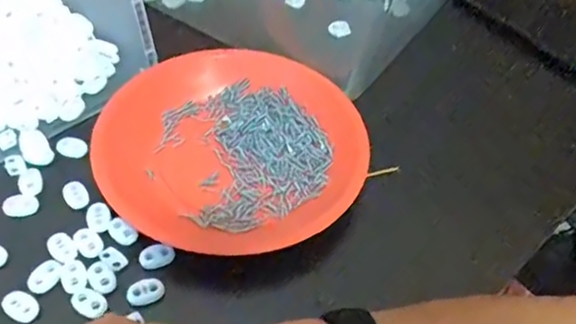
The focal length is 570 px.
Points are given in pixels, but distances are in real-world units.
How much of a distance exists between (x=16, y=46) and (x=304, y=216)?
288mm

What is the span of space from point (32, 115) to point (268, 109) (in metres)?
0.180

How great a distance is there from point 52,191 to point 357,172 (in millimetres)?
215

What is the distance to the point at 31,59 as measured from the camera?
464 mm

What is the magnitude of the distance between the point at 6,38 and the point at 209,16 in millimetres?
178

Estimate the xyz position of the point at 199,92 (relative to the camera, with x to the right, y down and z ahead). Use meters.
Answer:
(-0.072, -0.056, 0.460)

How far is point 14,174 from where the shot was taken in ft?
1.327

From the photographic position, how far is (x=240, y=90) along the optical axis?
1.525 feet

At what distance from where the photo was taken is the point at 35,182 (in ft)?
1.317

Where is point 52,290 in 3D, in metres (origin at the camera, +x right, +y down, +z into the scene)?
(-0.146, 0.080, 0.350)

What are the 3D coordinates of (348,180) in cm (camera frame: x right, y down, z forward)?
(4.3, 1.3, 40.5)

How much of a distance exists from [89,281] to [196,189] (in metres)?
0.096

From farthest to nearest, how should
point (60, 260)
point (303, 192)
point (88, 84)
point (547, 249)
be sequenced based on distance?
point (547, 249), point (88, 84), point (303, 192), point (60, 260)

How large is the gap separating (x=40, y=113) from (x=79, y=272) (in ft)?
0.463

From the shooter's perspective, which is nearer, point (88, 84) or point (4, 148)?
point (4, 148)

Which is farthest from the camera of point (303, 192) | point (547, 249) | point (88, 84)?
point (547, 249)

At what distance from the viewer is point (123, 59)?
48.0cm

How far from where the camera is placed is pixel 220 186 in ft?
1.346

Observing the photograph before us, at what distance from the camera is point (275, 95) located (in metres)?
0.464

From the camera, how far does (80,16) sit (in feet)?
1.606

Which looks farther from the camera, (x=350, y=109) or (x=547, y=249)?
(x=547, y=249)

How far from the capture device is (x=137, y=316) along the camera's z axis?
1.137 ft

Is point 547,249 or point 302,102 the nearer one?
point 302,102
